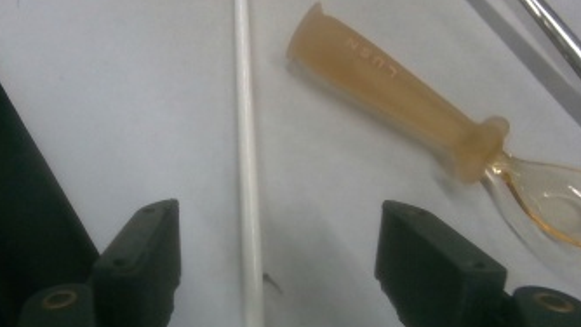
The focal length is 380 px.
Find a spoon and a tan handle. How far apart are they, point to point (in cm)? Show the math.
Spoon: at (564, 195), depth ≈ 13.1 cm
Tan handle: at (327, 47), depth ≈ 12.5 cm
Offset in the image plane ≈ 9.7 cm
Depth offset = 13.1 − 12.5 = 0.6 cm
Total distance = √(offset in the image plane² + depth offset²) = √(9.7² + 0.6²) = 9.7 cm
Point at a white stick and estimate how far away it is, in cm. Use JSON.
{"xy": [246, 127], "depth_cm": 14.0}
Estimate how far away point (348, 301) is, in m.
0.130
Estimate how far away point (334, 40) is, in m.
0.124
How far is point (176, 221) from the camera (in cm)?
10.2
